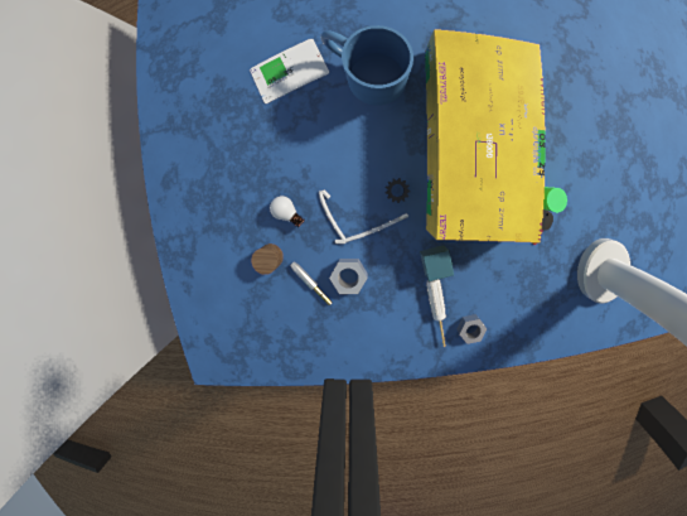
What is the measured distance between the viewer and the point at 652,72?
0.301 m

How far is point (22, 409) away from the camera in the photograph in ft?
0.903

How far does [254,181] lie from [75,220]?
0.340 meters

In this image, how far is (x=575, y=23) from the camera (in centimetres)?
30.6

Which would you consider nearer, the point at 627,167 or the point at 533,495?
the point at 627,167

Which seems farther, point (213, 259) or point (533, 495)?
point (533, 495)

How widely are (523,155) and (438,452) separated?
171.5cm

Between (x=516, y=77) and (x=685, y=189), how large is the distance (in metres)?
0.379

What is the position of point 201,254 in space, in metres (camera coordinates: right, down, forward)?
(-0.192, -0.006, 0.427)

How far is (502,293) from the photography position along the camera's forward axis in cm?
40.3

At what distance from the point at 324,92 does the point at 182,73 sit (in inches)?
7.88

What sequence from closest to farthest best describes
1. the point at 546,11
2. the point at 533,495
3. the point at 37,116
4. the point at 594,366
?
1. the point at 546,11
2. the point at 37,116
3. the point at 594,366
4. the point at 533,495

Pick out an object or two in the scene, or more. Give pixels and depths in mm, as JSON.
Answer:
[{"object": "block", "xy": [436, 263], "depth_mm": 372}, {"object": "box", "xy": [484, 138], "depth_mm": 300}, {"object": "nut", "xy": [348, 285], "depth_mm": 408}, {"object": "bulb", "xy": [285, 211], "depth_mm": 379}, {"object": "cylinder", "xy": [267, 259], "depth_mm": 390}, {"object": "gear", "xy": [405, 189], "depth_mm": 379}]

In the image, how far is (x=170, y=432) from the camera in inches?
66.56

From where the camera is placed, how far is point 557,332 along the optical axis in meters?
0.408

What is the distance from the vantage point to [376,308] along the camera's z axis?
423mm

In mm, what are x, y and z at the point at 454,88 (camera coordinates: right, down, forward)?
(108, -167, 292)

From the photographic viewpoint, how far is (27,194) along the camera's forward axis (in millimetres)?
334
